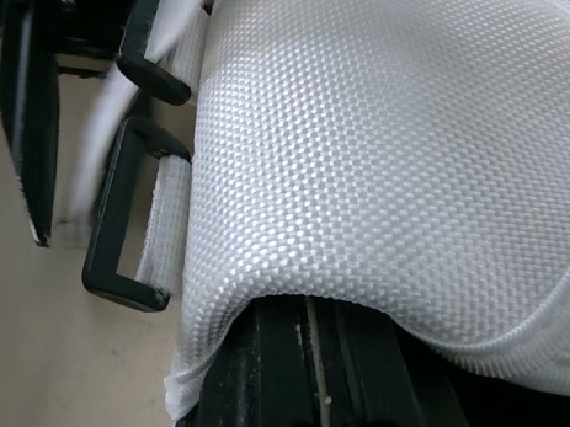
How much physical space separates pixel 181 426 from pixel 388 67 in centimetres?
7.2

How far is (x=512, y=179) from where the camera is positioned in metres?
0.080

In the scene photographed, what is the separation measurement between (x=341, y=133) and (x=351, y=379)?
38mm

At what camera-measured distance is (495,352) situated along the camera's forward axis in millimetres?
68

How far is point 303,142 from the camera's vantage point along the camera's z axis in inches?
3.02

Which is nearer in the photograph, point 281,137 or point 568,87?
point 281,137

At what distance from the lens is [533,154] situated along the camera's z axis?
3.36 inches

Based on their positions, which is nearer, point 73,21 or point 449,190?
point 449,190

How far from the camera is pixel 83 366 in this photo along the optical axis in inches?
4.83

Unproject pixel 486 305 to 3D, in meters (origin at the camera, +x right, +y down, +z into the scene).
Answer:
(0.028, 0.013, 0.067)

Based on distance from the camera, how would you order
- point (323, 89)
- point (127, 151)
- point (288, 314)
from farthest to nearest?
point (127, 151) > point (323, 89) > point (288, 314)

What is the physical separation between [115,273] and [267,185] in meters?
0.057

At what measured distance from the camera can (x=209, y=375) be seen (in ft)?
0.196

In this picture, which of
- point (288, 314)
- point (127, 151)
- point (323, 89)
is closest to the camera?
point (288, 314)

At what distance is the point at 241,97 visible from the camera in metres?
0.089

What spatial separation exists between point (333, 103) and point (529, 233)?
0.037 meters

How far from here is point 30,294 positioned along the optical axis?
136mm

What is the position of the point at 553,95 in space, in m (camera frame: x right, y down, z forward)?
(0.053, -0.023, 0.098)

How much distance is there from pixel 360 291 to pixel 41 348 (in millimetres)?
103

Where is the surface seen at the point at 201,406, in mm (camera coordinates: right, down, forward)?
(-10, 24, 58)

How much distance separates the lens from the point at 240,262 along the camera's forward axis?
6.5 centimetres

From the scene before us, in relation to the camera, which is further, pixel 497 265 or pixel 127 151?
pixel 127 151

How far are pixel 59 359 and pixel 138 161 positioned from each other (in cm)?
5.8
